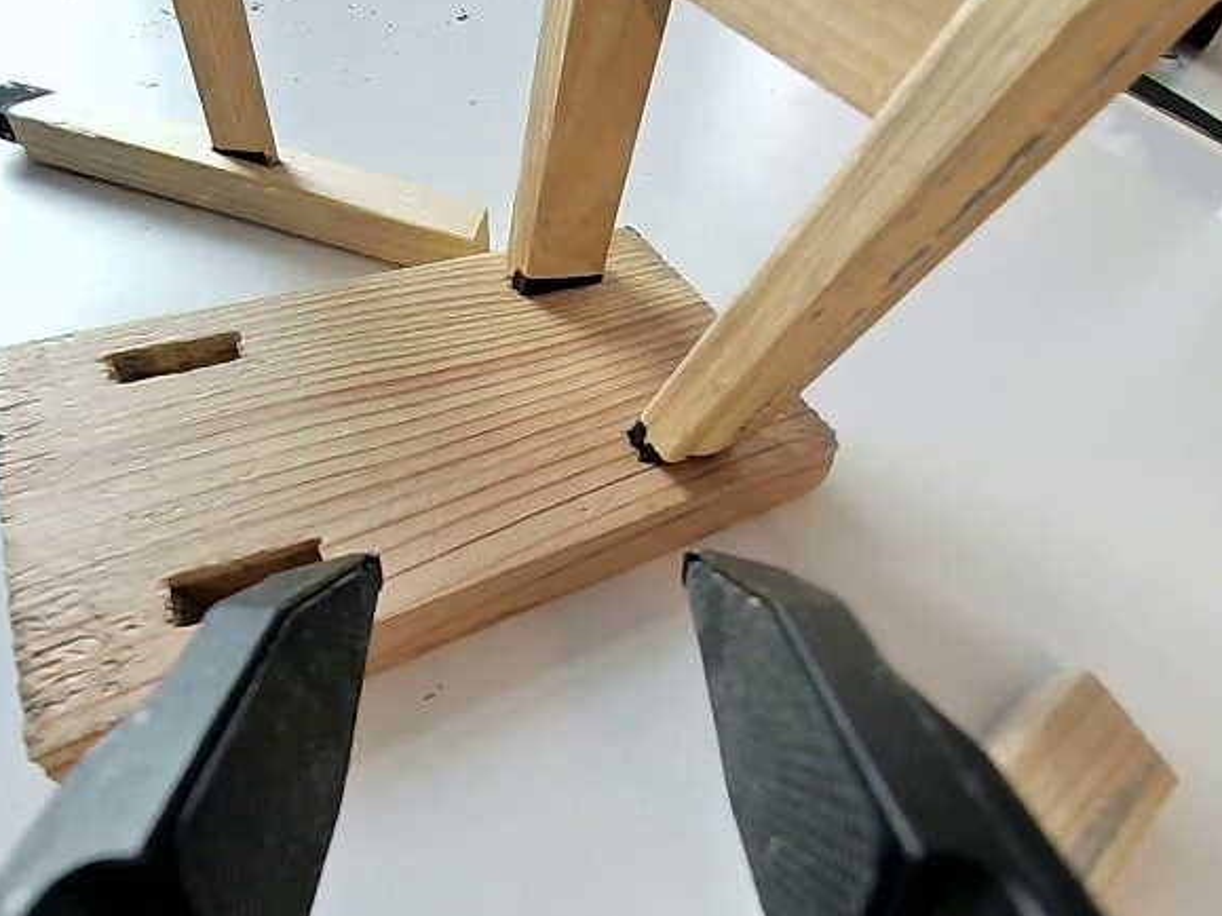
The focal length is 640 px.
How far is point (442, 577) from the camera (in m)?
0.149
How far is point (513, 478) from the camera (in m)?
0.171
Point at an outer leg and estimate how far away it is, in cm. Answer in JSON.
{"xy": [214, 20], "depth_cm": 22.0}
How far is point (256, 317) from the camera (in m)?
0.191
